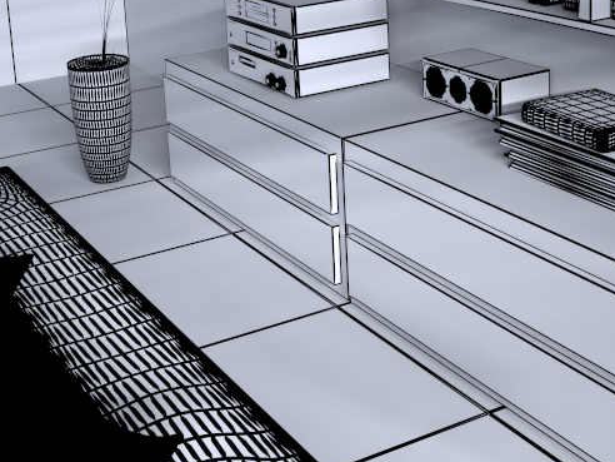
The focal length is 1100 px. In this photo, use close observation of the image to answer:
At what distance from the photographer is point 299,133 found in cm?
303

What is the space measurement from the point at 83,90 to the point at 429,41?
121cm

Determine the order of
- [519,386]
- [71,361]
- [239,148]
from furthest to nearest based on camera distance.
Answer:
[239,148] > [519,386] > [71,361]

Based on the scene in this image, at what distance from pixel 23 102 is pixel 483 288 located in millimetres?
3157

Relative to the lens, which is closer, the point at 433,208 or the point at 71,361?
the point at 71,361

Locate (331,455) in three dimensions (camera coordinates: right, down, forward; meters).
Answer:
(0.05, 0.45, 2.37)

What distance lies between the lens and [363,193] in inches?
109

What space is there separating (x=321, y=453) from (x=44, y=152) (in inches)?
91.4

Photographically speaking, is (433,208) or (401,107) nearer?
(433,208)

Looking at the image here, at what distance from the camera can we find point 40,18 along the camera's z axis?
528cm

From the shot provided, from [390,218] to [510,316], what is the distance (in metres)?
0.43

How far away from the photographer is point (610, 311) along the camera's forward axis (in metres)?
2.11

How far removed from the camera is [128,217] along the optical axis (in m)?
3.62

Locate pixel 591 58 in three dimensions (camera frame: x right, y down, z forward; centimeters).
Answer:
(71, -43, 278)

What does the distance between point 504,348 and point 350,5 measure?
119cm

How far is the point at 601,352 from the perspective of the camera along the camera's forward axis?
216 centimetres

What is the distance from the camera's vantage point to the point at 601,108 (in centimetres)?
244

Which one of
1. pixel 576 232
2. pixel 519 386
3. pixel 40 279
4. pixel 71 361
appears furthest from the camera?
pixel 519 386

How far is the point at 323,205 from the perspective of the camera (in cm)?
296

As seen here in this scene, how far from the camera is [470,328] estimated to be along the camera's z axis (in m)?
2.51

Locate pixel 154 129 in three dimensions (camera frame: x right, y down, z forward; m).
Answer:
(-0.63, -0.41, 4.52)

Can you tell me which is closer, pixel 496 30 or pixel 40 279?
pixel 40 279

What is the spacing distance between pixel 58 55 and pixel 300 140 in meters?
2.78
